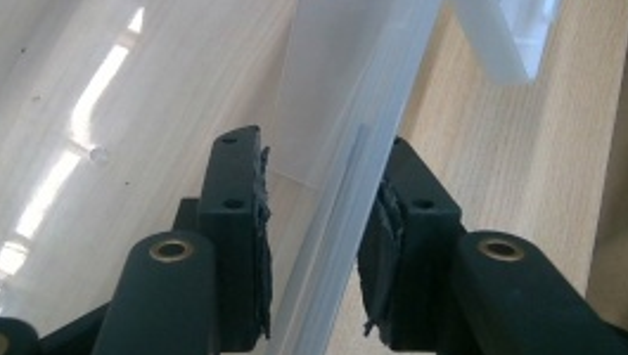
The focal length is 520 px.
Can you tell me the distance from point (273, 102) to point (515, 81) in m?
0.083

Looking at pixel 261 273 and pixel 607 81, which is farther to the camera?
pixel 607 81

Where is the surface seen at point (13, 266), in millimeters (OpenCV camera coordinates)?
(-95, 28, 154)

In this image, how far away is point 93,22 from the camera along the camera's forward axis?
7.43 inches

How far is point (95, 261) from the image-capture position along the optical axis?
0.159 meters

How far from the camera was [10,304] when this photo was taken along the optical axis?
150 millimetres

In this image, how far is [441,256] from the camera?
84mm

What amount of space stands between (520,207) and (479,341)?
0.441 feet

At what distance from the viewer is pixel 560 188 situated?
198mm

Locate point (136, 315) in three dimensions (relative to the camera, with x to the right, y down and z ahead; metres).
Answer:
(-0.022, 0.017, 0.061)

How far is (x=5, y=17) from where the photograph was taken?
184 millimetres

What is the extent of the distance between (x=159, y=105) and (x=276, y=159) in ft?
0.153

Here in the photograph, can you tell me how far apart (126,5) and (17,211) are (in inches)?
3.48

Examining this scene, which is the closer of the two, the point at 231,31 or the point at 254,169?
the point at 254,169

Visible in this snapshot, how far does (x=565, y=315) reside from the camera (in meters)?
0.065

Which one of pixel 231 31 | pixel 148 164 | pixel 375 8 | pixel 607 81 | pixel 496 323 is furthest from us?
pixel 607 81

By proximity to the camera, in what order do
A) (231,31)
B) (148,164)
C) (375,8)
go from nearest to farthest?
(375,8) < (148,164) < (231,31)

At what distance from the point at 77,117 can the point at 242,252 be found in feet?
0.404

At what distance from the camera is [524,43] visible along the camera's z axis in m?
0.145

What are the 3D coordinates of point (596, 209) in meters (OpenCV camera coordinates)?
(0.102, 0.012, 0.196)

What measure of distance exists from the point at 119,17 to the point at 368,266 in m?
0.149

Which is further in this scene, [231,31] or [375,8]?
[231,31]

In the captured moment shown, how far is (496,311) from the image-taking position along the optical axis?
6.5cm
